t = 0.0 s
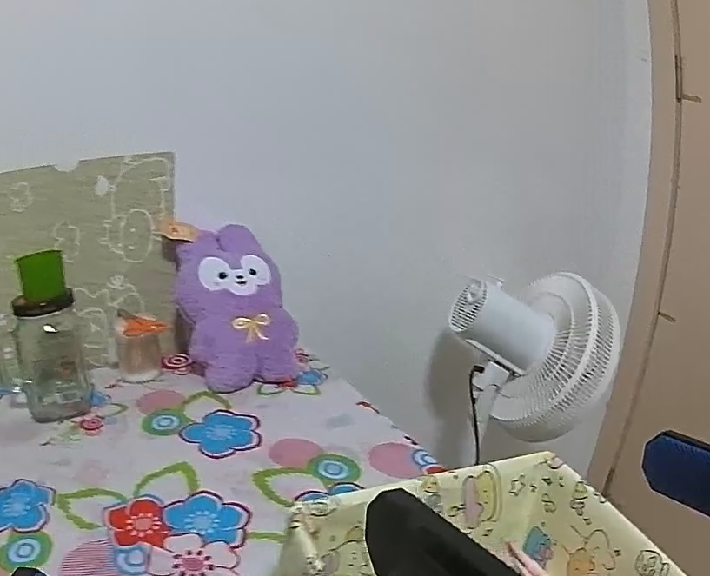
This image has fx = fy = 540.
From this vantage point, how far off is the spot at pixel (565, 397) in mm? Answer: It's 735 millimetres away.
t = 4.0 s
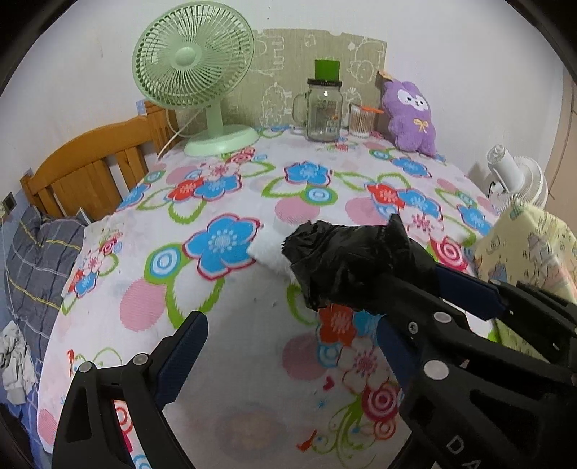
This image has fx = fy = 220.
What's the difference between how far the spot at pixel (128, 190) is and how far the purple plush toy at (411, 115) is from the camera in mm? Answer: Looks like 196 millimetres.
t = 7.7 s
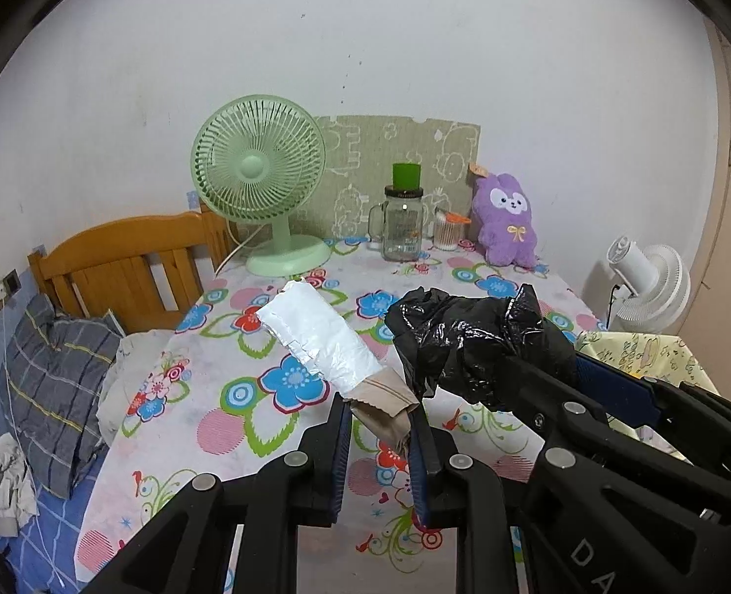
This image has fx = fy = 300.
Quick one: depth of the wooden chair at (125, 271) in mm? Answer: 667 millimetres or so.
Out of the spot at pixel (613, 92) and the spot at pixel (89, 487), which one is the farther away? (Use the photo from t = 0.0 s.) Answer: The spot at pixel (613, 92) sits farther back.
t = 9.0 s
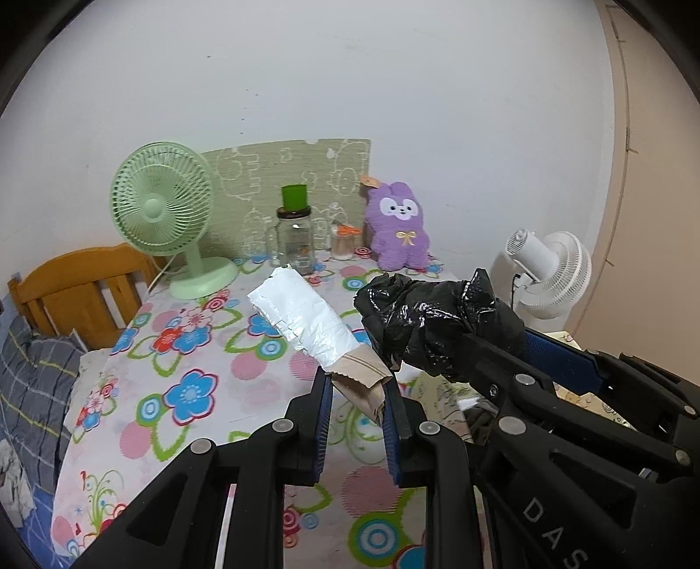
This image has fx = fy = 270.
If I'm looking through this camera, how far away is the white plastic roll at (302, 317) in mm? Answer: Depth: 116 millimetres.
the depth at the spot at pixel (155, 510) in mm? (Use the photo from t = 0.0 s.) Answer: Somewhere near 388 millimetres.
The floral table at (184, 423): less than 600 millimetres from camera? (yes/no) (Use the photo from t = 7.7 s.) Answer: Yes
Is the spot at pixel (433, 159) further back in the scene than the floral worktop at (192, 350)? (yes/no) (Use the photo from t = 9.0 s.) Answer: Yes
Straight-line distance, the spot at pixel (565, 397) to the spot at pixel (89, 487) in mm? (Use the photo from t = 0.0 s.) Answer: My estimate is 638 millimetres.
